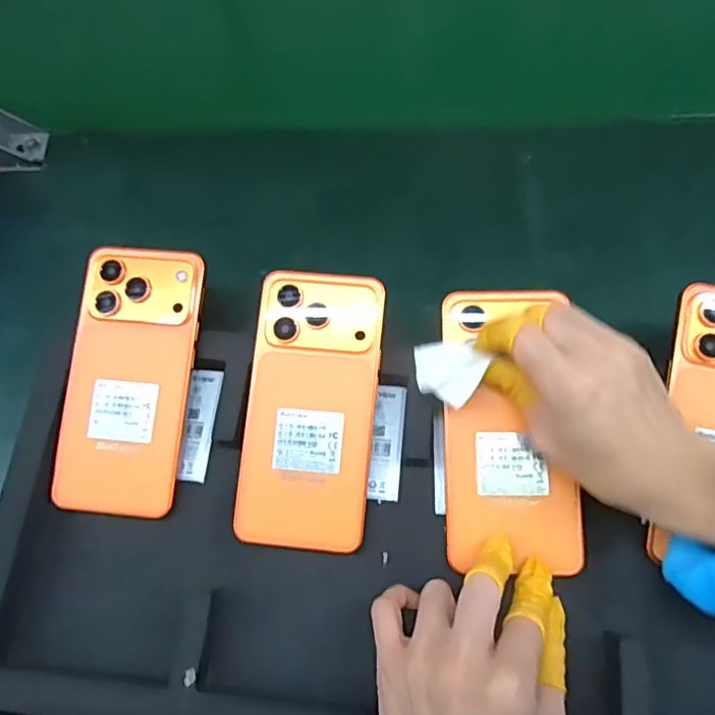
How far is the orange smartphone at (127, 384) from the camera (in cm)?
35.3
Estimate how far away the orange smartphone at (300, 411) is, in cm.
34.3
